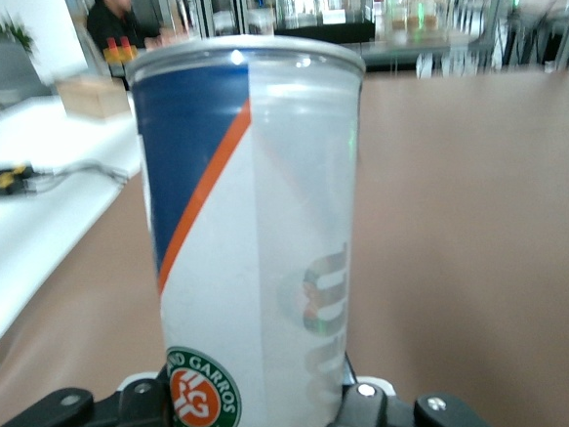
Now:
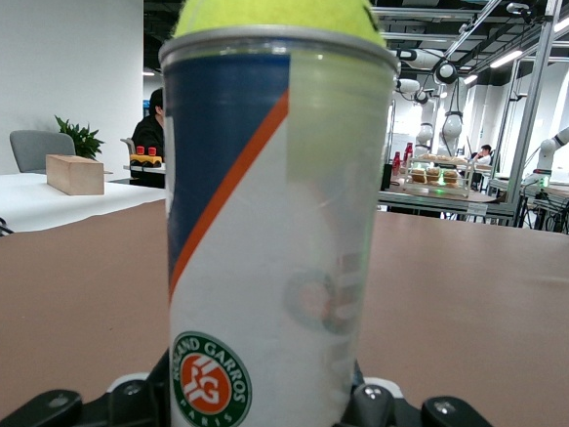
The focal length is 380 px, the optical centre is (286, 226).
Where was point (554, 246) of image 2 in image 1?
[536, 91]
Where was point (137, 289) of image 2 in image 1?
hidden
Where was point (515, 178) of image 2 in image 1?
[494, 12]
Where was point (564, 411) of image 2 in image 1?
[558, 223]
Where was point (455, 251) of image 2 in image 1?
[462, 115]
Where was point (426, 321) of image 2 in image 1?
[467, 184]
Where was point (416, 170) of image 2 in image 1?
[396, 16]
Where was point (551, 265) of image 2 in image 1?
[537, 113]
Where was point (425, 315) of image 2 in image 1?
[464, 179]
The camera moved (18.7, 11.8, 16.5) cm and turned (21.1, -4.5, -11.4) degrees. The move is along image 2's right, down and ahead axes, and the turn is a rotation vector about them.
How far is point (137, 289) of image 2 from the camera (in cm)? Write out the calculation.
Same point in image 1: hidden, so can't triangulate
Depth ≈ 45.0 cm
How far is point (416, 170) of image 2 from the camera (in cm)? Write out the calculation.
Same point in image 1: (396, 16)
Lens distortion: small
Corrected for the turn = (396, 16) rotated by (-21.1, 4.5, 11.4) degrees = (438, 195)
Disparity in y = 195 − 170 = 25 px
Pixels from centre = 195 − 226 = -31 px
Depth = (focal length × move down − pixels from centre × move ahead) ÷ disparity = (380 × 11.8 − (-31) × 16.5) ÷ 25 = (4484 − (-511.5)) ÷ 25 = 4995.5 ÷ 25 = 199.8 cm
